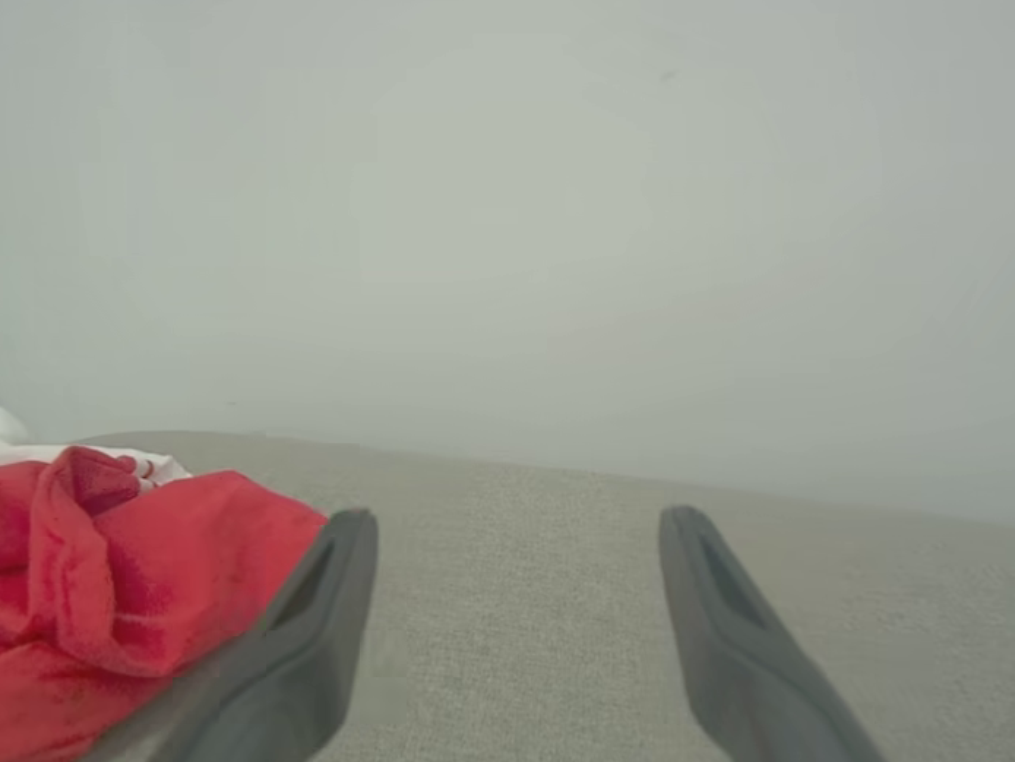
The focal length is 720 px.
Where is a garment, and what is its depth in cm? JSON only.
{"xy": [43, 579], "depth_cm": 23.3}
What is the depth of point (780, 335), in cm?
62.5
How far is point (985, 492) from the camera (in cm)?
66.9
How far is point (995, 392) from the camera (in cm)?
62.7
